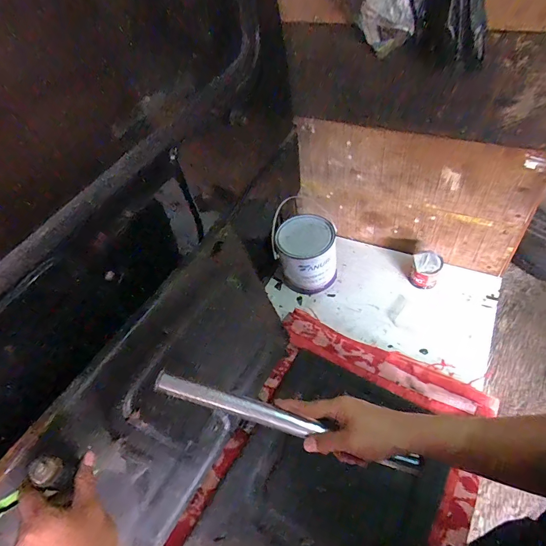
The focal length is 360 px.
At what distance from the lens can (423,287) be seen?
0.882m

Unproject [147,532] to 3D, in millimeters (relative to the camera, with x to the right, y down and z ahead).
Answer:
(-201, 418, 584)

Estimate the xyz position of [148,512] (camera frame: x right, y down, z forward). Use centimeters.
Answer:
(-19.5, 37.9, 57.3)

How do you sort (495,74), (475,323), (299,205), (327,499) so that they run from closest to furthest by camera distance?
(495,74), (327,499), (475,323), (299,205)

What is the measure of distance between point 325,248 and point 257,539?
0.578 meters

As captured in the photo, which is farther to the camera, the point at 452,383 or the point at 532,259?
the point at 532,259

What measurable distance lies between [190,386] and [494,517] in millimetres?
563

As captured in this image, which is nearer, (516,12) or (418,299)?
(516,12)

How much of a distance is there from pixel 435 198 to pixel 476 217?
99mm

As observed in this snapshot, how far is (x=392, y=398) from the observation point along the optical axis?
73.8cm

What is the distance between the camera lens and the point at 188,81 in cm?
78.1

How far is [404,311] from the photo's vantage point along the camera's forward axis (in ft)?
2.803

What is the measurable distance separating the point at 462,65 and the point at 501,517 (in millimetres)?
730

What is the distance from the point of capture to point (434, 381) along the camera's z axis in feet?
2.397

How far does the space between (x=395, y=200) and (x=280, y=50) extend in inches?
16.09

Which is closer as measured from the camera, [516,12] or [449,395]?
[516,12]

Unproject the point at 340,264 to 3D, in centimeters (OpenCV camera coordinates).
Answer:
(18.5, -2.2, 96.5)

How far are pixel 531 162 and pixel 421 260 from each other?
11.71 inches

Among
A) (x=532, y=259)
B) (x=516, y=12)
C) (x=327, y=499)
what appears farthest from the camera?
(x=532, y=259)

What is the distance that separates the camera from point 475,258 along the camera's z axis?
85.8 centimetres

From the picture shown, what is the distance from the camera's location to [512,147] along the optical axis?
2.095 ft

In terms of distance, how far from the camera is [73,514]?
358 millimetres

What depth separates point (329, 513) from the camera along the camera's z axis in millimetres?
632
